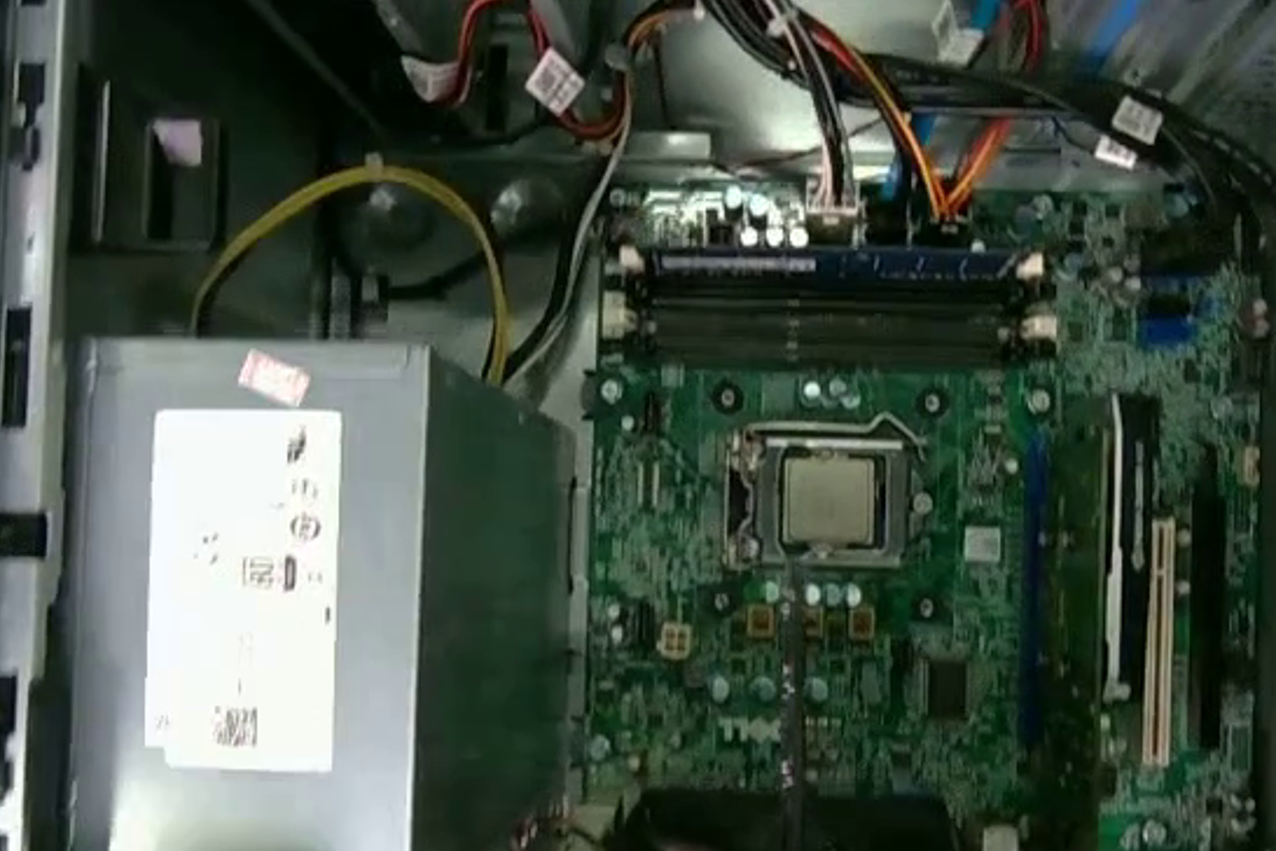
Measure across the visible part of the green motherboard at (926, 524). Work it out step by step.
Actual size ≈ 24.4 cm
Endpoints: (591, 516), (1257, 533)
Size in pixels = √((1257 - 591)² + (533 - 516)²) = 666 px
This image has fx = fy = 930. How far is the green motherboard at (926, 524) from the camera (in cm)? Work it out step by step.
Depth = focal length · actual size / size in pixels = 930 · 24.4 / 666 = 34.1 cm
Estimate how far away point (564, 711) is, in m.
0.350
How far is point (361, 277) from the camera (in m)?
0.360
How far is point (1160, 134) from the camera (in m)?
0.275
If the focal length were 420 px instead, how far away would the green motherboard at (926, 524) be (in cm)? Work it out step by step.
Depth = focal length · actual size / size in pixels = 420 · 24.4 / 666 = 15.4 cm
